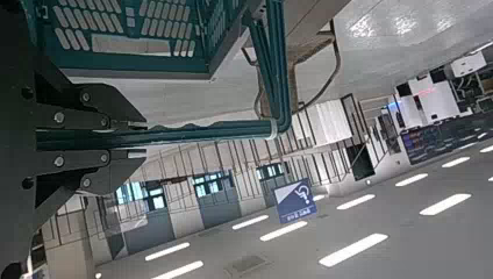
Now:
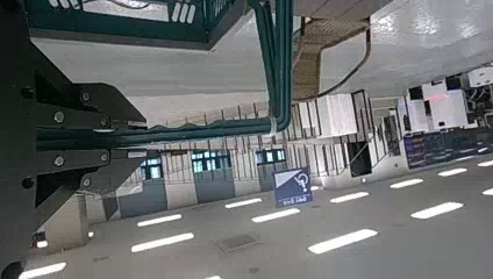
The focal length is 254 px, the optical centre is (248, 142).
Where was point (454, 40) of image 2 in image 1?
[429, 35]
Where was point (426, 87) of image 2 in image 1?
[412, 83]
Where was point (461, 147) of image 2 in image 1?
[459, 135]
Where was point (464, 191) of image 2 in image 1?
[470, 180]
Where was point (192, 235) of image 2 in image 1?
[201, 263]
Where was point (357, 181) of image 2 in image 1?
[362, 184]
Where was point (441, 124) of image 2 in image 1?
[433, 117]
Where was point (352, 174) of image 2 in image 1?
[356, 178]
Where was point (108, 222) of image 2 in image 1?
[115, 261]
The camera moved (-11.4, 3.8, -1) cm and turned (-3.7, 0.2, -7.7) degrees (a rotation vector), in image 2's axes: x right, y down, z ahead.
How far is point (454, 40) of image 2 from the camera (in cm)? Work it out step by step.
Match in image 1: (429, 35)
Lens distortion: small
Without the rotation = (429, 35) rotated by (3.7, -0.2, 7.7) degrees = (447, 42)
Shift in x = 447 - 454 = -7 px, too small to triangulate
Estimated depth ≈ 316.5 cm
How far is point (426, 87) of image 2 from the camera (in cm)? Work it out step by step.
Match in image 1: (412, 83)
Lens distortion: small
Without the rotation = (412, 83) rotated by (3.7, -0.2, 7.7) degrees = (421, 89)
Shift in x = 421 - 426 = -5 px, too small to triangulate
Estimated depth ≈ 546.3 cm
